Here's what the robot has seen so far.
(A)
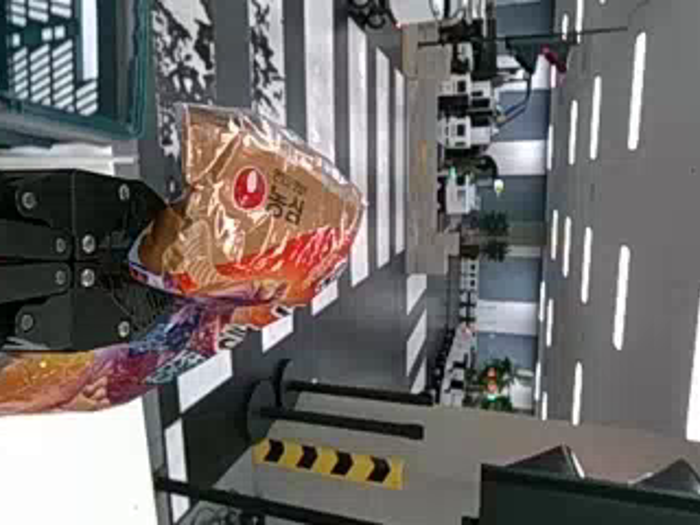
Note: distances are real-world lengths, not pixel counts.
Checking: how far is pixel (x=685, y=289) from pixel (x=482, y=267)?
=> Estimated: 27.5 ft.
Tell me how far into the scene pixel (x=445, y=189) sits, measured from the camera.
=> Pixel (x=445, y=189) sits about 28.8 ft away.
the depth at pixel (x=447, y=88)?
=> Close to 27.6 ft.
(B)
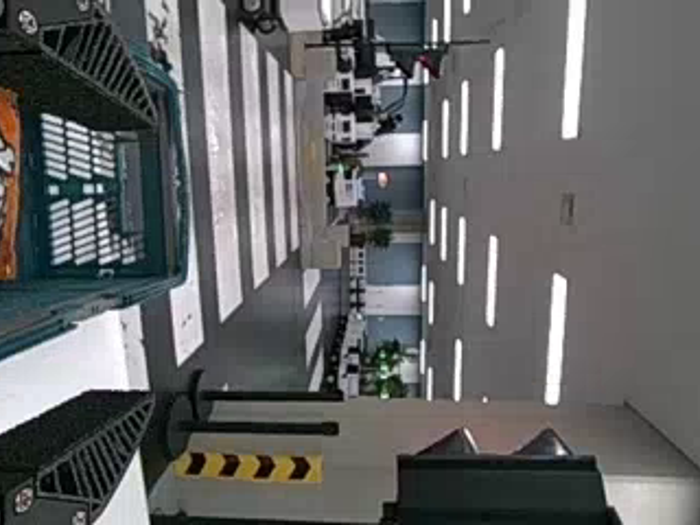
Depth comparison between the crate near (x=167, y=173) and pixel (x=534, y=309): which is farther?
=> Pixel (x=534, y=309) is farther.
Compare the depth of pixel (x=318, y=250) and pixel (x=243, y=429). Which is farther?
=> That would be pixel (x=318, y=250).
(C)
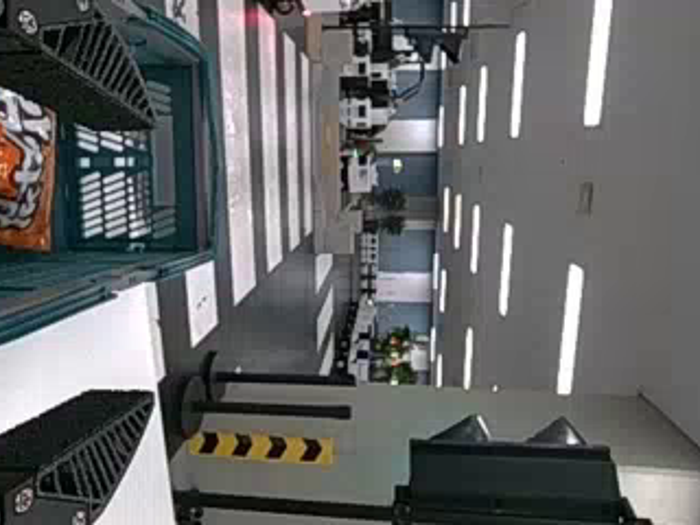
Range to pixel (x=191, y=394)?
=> That's 8.3 ft.
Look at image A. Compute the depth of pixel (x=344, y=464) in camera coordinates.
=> Roughly 7.8 ft from the viewpoint.
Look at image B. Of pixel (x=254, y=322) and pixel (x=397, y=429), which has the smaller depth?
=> Pixel (x=397, y=429).
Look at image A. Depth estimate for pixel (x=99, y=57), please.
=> It's about 1.2 ft away.
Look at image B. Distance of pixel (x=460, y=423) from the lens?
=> Roughly 9.5 ft from the viewpoint.
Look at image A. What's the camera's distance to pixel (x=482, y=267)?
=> Roughly 40.3 ft from the viewpoint.
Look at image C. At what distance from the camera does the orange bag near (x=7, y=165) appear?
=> Approximately 1.0 ft.
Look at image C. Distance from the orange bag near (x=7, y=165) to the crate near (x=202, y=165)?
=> Around 0.6 ft.
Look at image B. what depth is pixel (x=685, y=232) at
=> The camera is 8.3 ft from pixel (x=685, y=232).
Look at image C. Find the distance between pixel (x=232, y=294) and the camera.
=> Maybe 10.7 ft.
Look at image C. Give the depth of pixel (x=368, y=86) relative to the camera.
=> About 28.9 ft.
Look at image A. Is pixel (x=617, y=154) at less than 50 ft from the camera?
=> yes
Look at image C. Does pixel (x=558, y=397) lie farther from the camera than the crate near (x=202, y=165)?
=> yes
